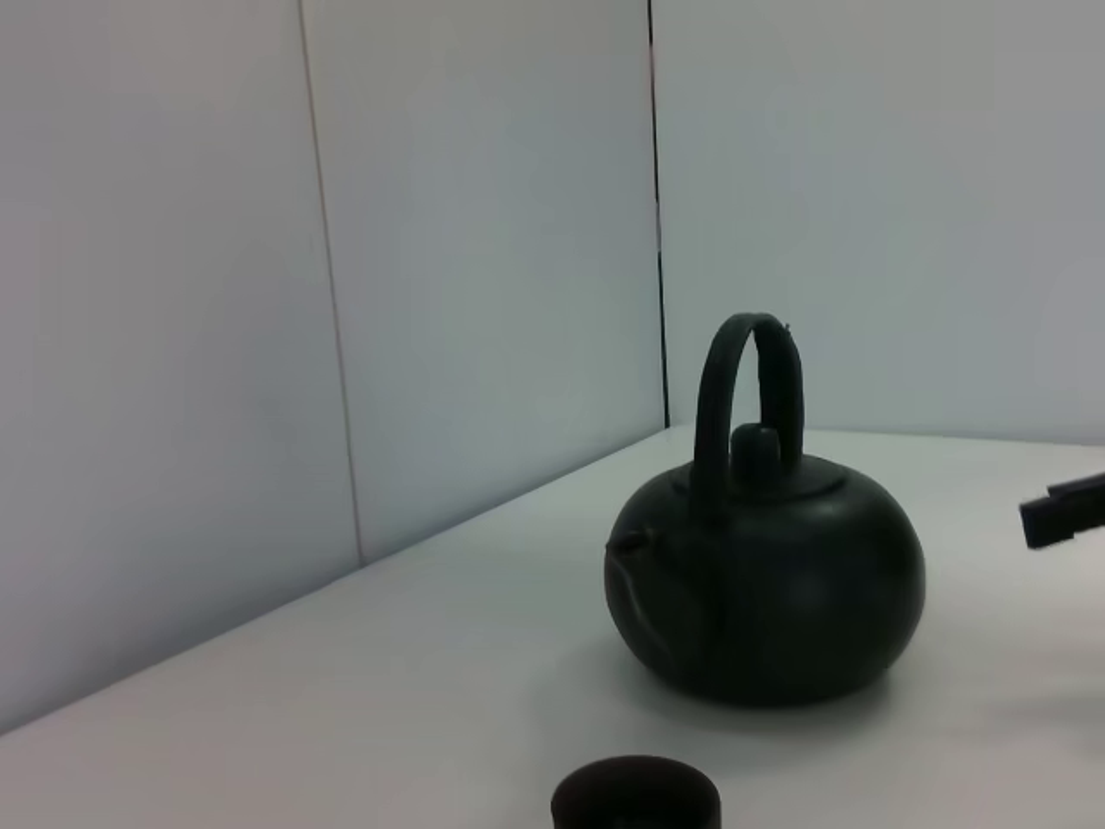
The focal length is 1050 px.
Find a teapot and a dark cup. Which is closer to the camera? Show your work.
Teapot: pixel (765, 569), depth: about 40.5 cm
Dark cup: pixel (624, 793), depth: about 33.7 cm
Comparison: 33.7 < 40.5
Closer: dark cup
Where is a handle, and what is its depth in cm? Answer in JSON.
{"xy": [781, 363], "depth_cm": 46.2}
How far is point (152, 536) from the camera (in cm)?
52.8
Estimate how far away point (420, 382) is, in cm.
68.3
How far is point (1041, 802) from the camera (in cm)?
35.3
